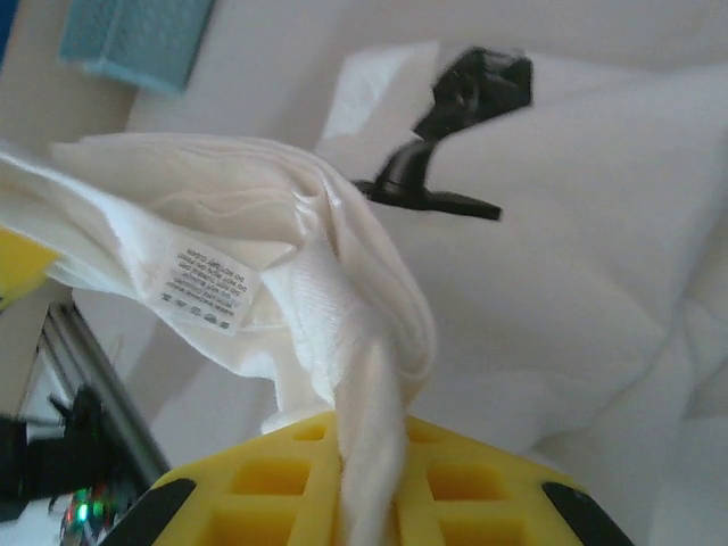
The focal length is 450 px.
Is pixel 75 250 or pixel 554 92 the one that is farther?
pixel 554 92

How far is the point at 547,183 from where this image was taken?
20.0cm

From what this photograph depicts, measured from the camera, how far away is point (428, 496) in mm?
61

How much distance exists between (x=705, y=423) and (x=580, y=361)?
45mm

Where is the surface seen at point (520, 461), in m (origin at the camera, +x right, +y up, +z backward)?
(0.025, -0.030, -0.071)

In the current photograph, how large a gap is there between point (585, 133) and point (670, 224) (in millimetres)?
54

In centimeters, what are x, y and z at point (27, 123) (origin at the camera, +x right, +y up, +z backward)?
(-43.1, 19.3, -57.1)

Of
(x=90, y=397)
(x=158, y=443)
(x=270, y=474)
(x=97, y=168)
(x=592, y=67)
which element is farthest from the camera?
(x=90, y=397)

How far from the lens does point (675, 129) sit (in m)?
0.17

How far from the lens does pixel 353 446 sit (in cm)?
7.0

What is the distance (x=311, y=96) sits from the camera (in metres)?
0.34

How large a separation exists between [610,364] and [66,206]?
20.1 centimetres

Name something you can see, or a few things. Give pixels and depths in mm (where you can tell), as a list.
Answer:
- care label (211, 284)
- t-shirt (329, 284): 98 mm

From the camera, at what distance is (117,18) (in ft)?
1.37

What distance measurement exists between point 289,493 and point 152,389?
410 mm

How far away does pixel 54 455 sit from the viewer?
0.41m

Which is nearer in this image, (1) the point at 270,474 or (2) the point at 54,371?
(1) the point at 270,474

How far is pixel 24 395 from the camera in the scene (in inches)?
26.91
